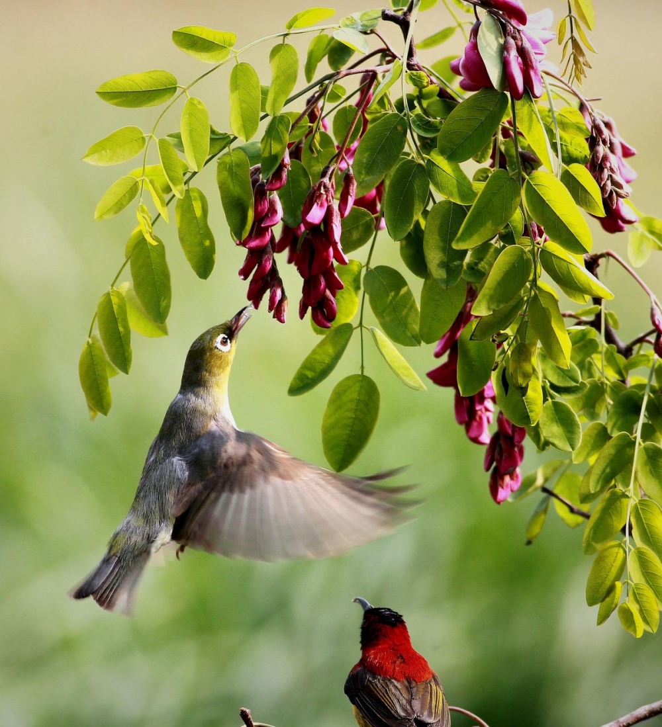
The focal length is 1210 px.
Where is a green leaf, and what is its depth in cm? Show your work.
Pixel: (349, 419)
Endpoints: (335, 470), (362, 374)
Apparent size = √((362 − 335)² + (470 − 374)²) = 100 px
Physical size ≈ 3.2 cm
Distance from the camera = focal length × physical size / apparent size = 1210 × 3.2 / 100 = 38.7 cm
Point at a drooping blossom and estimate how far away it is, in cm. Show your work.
Pixel: (505, 459)
Endpoints: (499, 504), (502, 412)
Apparent size = √((502 − 499)² + (504 − 412)²) = 92 px
Physical size ≈ 3.1 cm
Distance from the camera = focal length × physical size / apparent size = 1210 × 3.1 / 92 = 40.8 cm
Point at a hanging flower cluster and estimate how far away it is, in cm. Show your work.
Pixel: (610, 171)
Endpoints: (584, 105), (622, 230)
Apparent size = √((622 − 584)² + (230 − 105)²) = 131 px
Physical size ≈ 4.0 cm
Distance from the camera = focal length × physical size / apparent size = 1210 × 4.0 / 131 = 36.9 cm
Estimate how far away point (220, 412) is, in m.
0.477
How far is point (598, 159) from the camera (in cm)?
36.1
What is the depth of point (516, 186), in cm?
33.6
